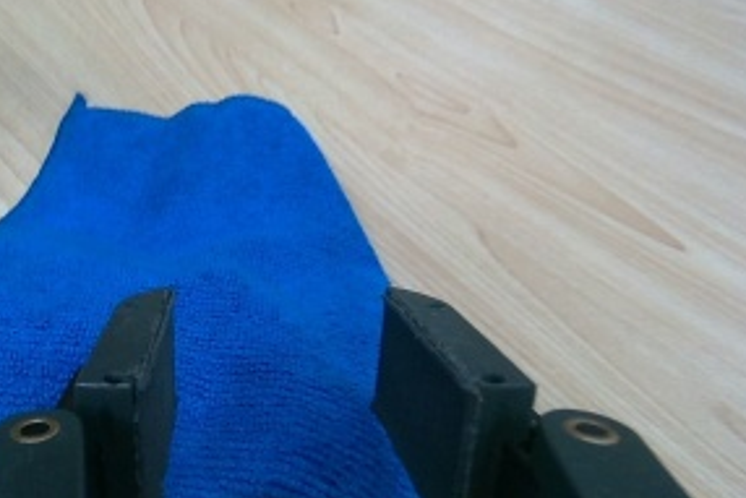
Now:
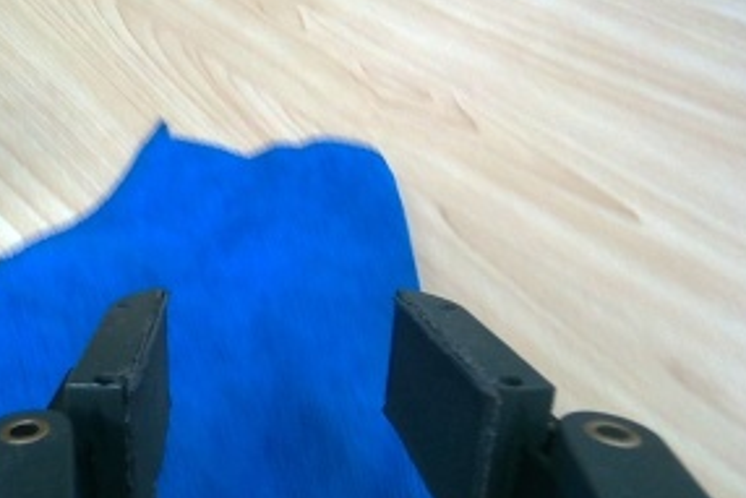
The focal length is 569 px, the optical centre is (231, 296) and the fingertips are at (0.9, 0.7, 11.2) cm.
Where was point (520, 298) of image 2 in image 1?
[561, 330]
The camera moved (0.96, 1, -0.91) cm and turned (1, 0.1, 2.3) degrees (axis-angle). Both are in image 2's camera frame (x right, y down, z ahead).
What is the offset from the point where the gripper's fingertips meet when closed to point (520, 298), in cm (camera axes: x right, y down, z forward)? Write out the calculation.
Same point in image 1: (561, 330)
Lens distortion: small
Corrected for the turn = (561, 330) rotated by (-1, -0.1, -2.3) degrees = (561, 327)
Shift in x = 561 − 520 = 41 px
Pixels from centre = 561 − 231 = 330 px
Depth = (focal length × move right − pixels from centre × move ahead) / shift = (569 × 0.96 − 330 × (-0.91)) / 41 = (546.24 − (-300.3)) / 41 = 846.54 / 41 = 20.6 cm
Right of the camera = (x − centre x) × depth / focal length = (520 − 231) × 20.6 / 569 = 10.5 cm
Down from the camera = (y − centre y) × depth / focal length = (298 − 296) × 20.6 / 569 = 0.1 cm
Offset = (right, down, depth) − fingertips = (10.5, 0.1, 20.6) − (0.9, 0.7, 11.2) = (9.6, -0.6, 9.4) cm
Between the fingers? no
